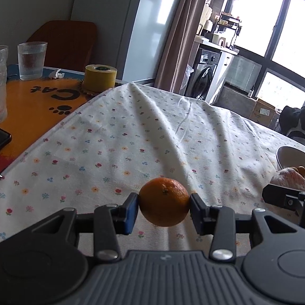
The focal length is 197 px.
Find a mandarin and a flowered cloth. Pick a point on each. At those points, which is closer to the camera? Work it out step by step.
Mandarin: pixel (164, 201), depth ≈ 13.4 cm
Flowered cloth: pixel (119, 138), depth ≈ 29.4 cm
Compare the depths: 13.4 < 29.4
Answer: mandarin
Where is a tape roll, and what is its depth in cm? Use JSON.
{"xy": [100, 77], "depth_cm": 41.4}
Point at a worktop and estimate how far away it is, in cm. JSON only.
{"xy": [35, 101], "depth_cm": 32.9}
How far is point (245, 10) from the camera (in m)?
2.138
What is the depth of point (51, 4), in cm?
76.2
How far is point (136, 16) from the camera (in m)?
0.762
